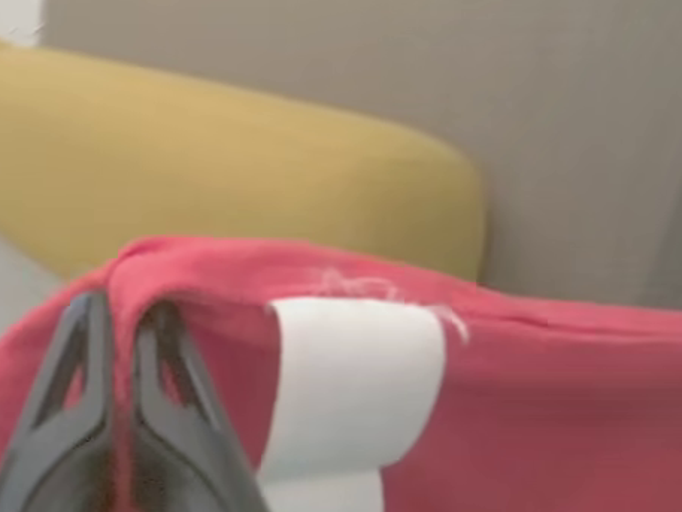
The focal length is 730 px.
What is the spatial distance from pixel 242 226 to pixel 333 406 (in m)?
0.823

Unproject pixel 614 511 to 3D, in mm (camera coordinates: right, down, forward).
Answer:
(49, 47, 154)

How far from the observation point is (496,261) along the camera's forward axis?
108.4cm

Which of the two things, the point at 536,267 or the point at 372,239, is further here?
the point at 536,267

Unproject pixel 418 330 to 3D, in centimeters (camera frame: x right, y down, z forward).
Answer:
(1.1, 1.1, 11.4)

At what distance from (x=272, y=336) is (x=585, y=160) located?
96.5cm

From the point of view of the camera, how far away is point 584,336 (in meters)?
0.136

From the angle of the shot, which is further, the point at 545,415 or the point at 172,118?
the point at 172,118

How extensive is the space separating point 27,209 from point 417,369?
4.287ft

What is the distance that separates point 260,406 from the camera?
10.3 cm

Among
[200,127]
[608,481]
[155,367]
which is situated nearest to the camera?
[155,367]

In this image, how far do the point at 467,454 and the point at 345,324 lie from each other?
3.7 centimetres

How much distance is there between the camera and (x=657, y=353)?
147 mm

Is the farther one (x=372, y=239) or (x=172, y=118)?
(x=172, y=118)

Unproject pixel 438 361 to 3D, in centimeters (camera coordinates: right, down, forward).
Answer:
(1.3, 1.6, 11.6)

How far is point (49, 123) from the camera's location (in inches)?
48.40

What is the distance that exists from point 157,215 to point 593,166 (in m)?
0.555

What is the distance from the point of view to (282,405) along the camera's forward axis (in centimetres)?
10.0

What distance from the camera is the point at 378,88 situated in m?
1.185

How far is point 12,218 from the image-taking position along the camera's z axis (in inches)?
51.38

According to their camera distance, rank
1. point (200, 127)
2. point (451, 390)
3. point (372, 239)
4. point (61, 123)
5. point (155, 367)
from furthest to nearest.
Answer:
point (61, 123) > point (200, 127) > point (372, 239) > point (451, 390) > point (155, 367)

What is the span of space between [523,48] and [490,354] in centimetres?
99.4

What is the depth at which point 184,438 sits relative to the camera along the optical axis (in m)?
0.078
